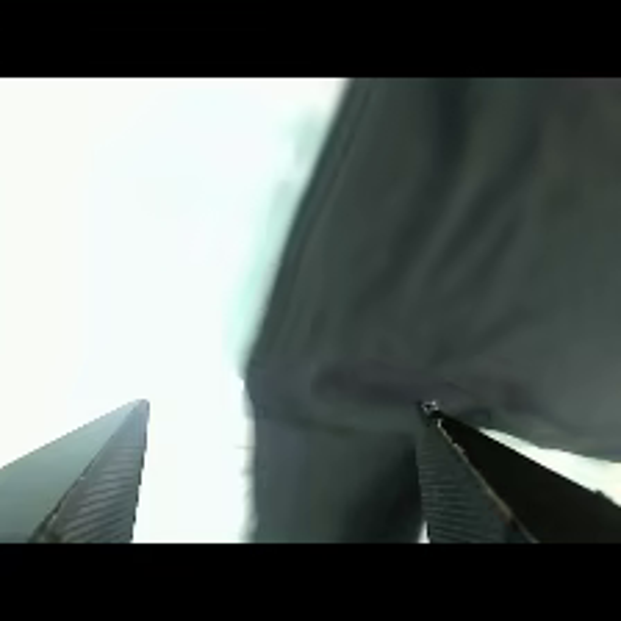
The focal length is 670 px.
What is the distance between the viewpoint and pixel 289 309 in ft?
0.864

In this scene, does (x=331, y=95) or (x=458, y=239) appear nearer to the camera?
(x=331, y=95)

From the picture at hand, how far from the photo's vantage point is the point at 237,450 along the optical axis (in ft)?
0.949

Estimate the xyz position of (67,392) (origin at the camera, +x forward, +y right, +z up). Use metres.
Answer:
(0.221, -0.073, -0.024)

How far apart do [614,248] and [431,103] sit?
0.664 ft

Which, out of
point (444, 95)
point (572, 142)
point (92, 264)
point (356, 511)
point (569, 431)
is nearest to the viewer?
point (92, 264)

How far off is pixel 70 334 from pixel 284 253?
0.081m

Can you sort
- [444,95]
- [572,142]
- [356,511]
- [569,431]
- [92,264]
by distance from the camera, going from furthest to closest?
1. [569,431]
2. [356,511]
3. [572,142]
4. [444,95]
5. [92,264]

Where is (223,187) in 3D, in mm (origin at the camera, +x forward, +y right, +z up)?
(217, -21, 44)

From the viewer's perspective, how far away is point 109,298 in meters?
0.212

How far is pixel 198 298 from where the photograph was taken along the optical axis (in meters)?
0.234

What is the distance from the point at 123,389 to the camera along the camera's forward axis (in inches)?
9.22

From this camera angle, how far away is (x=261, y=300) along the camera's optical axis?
0.252 meters

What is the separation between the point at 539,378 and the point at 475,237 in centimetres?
16.5

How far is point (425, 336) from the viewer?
329 mm

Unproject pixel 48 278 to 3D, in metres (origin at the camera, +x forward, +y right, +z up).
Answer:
(0.197, -0.071, 0.013)

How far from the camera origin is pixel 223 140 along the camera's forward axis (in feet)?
0.682

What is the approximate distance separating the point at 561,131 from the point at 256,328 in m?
0.168

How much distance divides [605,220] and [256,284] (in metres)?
0.226

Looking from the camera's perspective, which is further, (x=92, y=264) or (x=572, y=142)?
(x=572, y=142)

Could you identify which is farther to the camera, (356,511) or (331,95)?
(356,511)

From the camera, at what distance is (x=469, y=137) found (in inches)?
10.58

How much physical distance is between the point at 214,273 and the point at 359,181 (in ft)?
0.212
